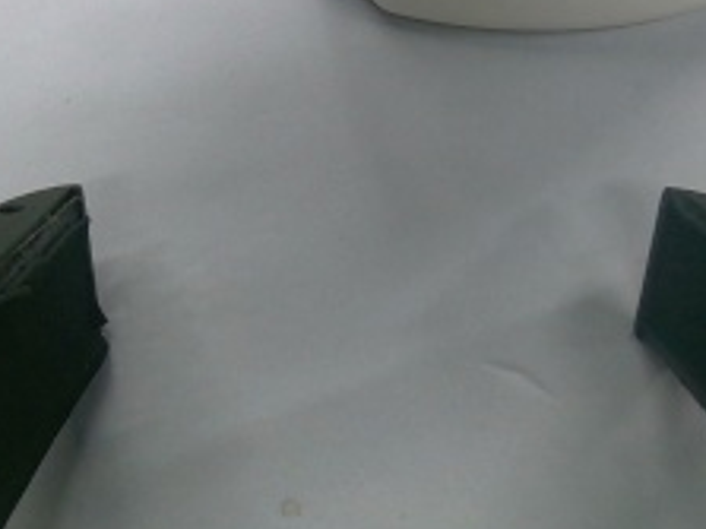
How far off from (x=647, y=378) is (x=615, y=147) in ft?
0.128

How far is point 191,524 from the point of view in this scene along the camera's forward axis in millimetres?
91

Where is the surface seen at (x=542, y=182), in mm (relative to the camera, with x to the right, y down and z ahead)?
(31, -14, 113)

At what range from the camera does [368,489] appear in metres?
0.094

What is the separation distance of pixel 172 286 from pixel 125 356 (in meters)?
0.012

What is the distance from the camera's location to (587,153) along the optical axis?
0.380 feet

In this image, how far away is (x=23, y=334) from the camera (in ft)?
0.238

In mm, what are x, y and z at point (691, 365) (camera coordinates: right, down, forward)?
(41, 12, 86)

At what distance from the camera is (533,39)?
12.4 centimetres

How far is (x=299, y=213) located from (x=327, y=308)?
1.6cm

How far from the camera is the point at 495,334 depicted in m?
0.103

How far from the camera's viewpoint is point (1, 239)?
7.5cm

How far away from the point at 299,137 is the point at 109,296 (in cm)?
4.0

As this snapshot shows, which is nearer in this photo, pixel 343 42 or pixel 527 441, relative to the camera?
pixel 527 441

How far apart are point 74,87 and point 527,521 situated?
0.324 feet

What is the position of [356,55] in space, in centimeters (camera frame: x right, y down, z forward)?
(0.0, -3.7, 12.0)

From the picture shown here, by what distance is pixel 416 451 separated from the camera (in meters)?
0.096

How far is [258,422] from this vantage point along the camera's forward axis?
0.097 meters

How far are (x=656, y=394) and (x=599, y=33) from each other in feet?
0.215

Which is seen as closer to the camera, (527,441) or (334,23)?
(527,441)

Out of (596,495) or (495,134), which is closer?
(596,495)
